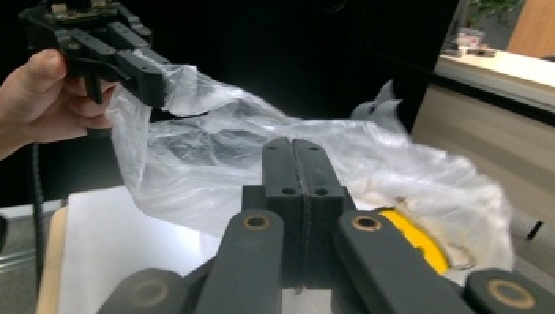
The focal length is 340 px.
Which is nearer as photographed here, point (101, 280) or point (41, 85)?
point (41, 85)

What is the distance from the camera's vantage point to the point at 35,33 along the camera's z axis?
224mm

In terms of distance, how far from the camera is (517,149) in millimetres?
1392

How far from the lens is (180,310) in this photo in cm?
4.9

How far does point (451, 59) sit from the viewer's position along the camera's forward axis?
148.7 centimetres

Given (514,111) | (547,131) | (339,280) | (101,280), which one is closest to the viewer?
(339,280)

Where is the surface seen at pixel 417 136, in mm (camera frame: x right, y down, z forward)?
(709, -106, 1782)

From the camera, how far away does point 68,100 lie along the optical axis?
271 millimetres

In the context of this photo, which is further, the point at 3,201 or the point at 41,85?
the point at 3,201

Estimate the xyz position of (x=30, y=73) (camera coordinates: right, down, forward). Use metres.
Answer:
(-0.165, -0.056, 0.218)

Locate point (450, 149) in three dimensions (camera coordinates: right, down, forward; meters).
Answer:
(0.807, -0.038, 1.645)

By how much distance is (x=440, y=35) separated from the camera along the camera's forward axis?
116.8cm

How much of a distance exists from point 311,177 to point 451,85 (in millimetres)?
1299

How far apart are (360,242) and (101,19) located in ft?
0.824

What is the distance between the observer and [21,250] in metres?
1.383

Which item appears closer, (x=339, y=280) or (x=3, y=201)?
(x=339, y=280)

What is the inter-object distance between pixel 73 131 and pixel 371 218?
0.302 meters

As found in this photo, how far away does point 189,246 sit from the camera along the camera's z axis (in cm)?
48.5

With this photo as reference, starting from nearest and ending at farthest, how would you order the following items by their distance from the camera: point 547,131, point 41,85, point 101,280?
point 41,85 → point 101,280 → point 547,131

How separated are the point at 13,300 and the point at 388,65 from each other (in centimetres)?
164.3

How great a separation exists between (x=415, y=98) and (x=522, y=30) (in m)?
2.640

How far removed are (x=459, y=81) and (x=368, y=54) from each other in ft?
1.226

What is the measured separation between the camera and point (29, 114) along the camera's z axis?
263 millimetres
